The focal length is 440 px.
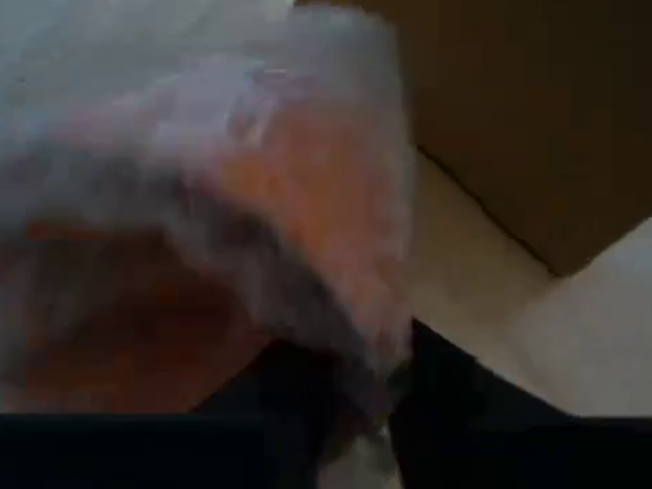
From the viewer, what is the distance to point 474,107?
0.246m

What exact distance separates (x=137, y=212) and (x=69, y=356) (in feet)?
0.184

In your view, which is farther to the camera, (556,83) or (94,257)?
(556,83)

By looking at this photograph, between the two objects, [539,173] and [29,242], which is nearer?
[29,242]

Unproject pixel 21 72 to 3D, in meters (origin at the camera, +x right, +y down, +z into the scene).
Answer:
(-0.149, -0.084, 0.207)

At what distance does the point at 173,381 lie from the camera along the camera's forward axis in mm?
132

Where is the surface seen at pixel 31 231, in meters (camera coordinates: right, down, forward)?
(-0.090, -0.004, 0.130)

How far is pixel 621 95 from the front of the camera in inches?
7.78

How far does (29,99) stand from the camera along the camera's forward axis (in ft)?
0.641

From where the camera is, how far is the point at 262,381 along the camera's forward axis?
0.065 metres

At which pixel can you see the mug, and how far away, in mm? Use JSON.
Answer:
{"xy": [147, 306], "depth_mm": 138}

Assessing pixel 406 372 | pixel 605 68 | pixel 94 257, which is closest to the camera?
pixel 406 372

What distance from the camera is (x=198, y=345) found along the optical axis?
139mm

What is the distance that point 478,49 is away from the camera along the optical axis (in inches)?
9.14

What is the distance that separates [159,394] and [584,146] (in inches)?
8.42

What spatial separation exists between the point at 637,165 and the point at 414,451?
192mm

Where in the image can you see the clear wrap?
(375, 367)

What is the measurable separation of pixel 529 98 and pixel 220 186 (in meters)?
0.193

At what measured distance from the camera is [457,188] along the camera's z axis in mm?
262
